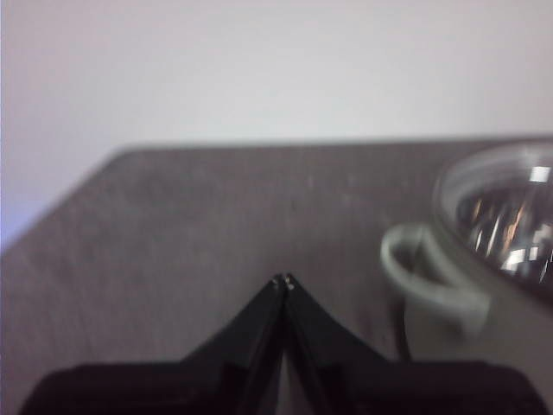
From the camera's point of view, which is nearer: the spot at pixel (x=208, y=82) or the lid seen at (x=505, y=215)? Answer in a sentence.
Comparing how far the spot at pixel (x=208, y=82) and the lid seen at (x=505, y=215) are from the camera, the nearer is the lid seen at (x=505, y=215).
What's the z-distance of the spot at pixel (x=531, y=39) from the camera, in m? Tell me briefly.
The spot at pixel (x=531, y=39) sits 0.708 metres from the camera.
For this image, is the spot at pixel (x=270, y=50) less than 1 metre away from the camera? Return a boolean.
true
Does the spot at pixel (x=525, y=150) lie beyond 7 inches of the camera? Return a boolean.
true
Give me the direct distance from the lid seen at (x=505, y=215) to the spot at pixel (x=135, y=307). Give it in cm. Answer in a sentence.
The distance from the lid seen at (x=505, y=215) to the spot at pixel (x=135, y=307) is 33.7 centimetres.
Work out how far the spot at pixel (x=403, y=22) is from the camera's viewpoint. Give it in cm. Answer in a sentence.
The spot at pixel (x=403, y=22) has a depth from the camera of 69.9 centimetres.
